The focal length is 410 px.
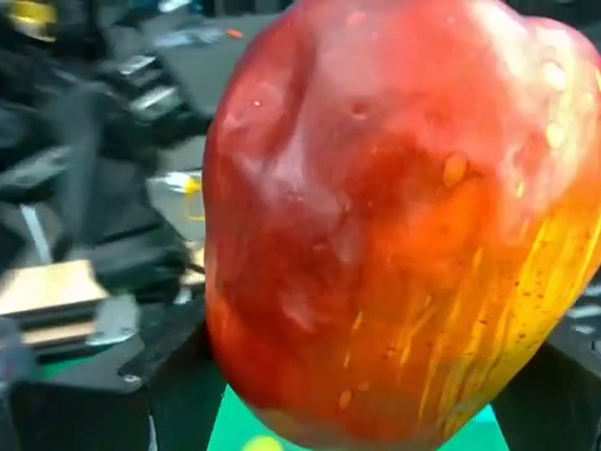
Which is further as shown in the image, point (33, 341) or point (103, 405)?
point (33, 341)

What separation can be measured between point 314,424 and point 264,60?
65 mm

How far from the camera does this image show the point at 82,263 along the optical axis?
1.929 feet

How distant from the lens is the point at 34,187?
22.7 centimetres

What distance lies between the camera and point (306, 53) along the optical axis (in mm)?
64

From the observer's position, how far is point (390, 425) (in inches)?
2.85

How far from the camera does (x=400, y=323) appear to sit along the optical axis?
0.211 ft

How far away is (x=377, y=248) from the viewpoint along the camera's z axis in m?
0.061

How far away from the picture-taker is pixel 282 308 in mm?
69

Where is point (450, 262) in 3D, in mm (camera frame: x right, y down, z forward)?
(23, 6, 60)

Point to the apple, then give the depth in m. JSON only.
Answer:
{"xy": [417, 219], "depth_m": 0.059}

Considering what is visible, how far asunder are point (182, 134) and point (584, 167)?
0.718 ft

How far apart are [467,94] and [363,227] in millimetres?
24

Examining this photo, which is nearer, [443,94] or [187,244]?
[443,94]

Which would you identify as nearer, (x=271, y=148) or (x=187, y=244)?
(x=271, y=148)

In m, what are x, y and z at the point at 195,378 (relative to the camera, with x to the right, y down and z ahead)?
(-0.019, 0.028, 0.075)

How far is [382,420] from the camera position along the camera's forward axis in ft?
0.236
